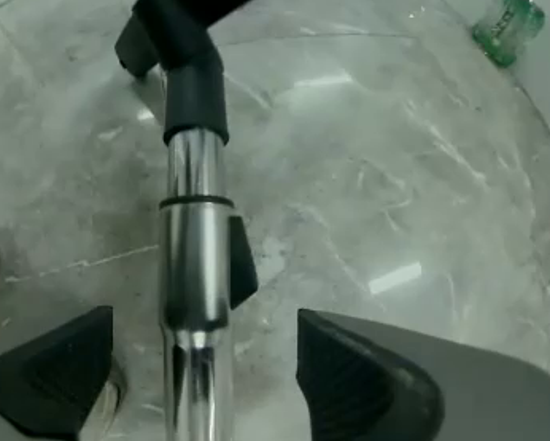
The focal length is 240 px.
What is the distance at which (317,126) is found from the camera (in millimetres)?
238

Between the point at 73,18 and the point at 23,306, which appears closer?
the point at 23,306

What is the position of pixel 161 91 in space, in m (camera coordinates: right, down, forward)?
(-0.116, -0.141, 0.217)

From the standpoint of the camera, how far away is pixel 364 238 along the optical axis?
0.215 m

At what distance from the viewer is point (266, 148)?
8.65 inches

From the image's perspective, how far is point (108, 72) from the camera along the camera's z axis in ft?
0.697

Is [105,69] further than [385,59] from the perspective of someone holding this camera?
No

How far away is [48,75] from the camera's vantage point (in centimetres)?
19.5

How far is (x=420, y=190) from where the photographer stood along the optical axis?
242 millimetres

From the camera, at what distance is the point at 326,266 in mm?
202

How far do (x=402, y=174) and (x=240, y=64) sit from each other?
211 millimetres

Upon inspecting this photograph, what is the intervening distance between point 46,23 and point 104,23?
0.155 metres

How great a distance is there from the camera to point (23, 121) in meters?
0.172

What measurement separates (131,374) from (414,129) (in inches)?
14.33

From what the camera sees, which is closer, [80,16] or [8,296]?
[8,296]

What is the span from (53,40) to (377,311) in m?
0.557

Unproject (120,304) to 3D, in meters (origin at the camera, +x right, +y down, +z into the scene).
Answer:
(-0.118, 0.071, 0.161)
